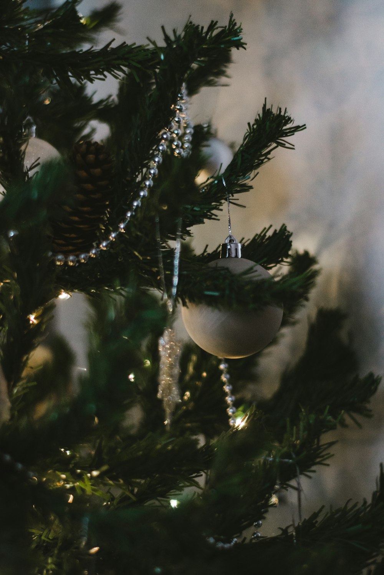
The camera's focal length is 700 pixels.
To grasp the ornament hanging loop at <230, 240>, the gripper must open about 0.4cm.
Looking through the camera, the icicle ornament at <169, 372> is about 42.3cm away.
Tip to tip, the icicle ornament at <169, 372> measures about 6.0cm.
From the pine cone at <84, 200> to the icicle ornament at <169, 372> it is 11.7cm.
